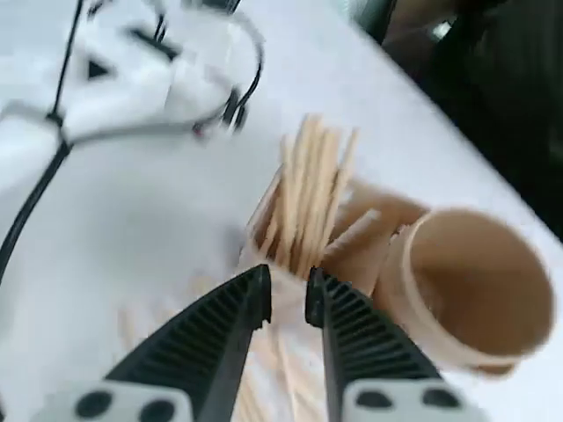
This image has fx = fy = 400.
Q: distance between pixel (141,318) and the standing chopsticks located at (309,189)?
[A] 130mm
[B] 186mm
B
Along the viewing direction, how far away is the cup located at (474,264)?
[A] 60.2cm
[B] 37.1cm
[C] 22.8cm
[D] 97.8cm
C
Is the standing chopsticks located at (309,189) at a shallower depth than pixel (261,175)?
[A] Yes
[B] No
A
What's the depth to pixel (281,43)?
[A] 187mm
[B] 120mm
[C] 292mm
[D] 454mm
D
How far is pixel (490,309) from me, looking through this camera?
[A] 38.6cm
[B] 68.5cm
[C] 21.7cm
C
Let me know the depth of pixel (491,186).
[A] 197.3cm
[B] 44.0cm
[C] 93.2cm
B
